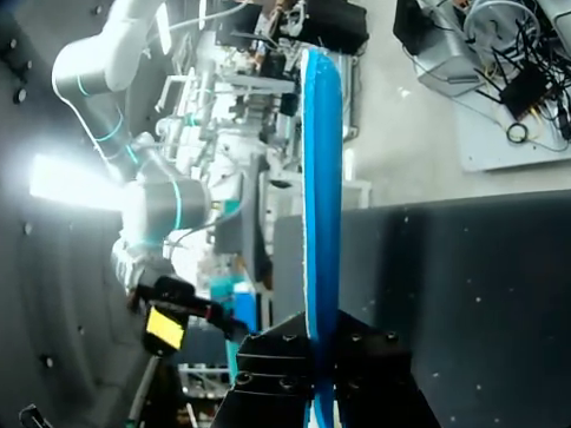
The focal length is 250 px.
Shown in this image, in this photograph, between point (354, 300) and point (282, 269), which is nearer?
point (354, 300)

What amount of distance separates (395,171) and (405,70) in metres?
0.64

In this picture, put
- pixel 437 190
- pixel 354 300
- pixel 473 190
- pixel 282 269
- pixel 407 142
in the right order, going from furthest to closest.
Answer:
1. pixel 407 142
2. pixel 437 190
3. pixel 473 190
4. pixel 282 269
5. pixel 354 300

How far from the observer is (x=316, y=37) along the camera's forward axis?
1629 mm

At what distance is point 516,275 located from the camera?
3.69 inches

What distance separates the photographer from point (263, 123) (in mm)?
3842

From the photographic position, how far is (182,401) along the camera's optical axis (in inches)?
138.43

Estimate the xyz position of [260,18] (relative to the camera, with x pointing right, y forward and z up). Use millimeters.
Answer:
(-323, 1779, 1807)

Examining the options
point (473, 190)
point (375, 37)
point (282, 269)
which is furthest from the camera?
point (375, 37)

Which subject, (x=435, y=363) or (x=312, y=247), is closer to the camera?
(x=312, y=247)

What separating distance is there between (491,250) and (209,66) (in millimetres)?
2047

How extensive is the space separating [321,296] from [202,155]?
92.09 inches

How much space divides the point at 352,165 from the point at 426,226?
1.69 m

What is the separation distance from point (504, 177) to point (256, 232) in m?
1.19

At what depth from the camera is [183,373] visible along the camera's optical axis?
137.62 inches

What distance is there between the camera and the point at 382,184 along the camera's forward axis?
4.604ft

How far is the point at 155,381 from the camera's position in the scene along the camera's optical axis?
383.8cm

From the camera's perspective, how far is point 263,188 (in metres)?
1.34

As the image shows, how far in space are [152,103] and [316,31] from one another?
534.3 cm

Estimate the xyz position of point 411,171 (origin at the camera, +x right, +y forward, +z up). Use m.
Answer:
(0.638, 1.155, 0.227)

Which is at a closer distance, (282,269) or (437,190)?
(282,269)

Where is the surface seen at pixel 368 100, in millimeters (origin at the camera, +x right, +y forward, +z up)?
(563, 1577, 819)

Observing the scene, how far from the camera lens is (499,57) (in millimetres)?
441
